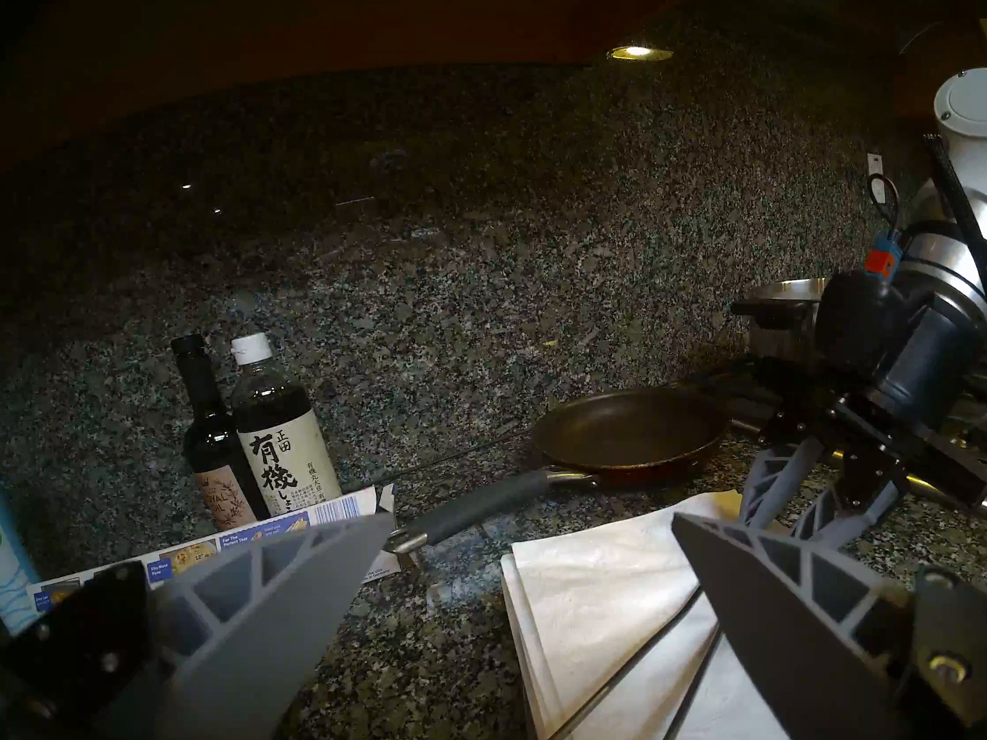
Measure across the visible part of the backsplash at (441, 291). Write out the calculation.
Real span: about 44.1 cm
Opposite edges: (370, 72), (489, 436)
Apparent span = sqrt((489 - 370)^2 + (436 - 72)^2) = 383 px
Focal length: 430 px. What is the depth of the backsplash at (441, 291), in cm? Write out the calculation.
Depth = focal length * real span / apparent span = 430 * 44.1 / 383 = 49.5 cm
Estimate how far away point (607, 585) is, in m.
0.236
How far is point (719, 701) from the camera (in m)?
0.158
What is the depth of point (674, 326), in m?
0.653
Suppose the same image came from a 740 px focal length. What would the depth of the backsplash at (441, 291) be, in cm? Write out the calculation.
Depth = focal length * real span / apparent span = 740 * 44.1 / 383 = 85.2 cm
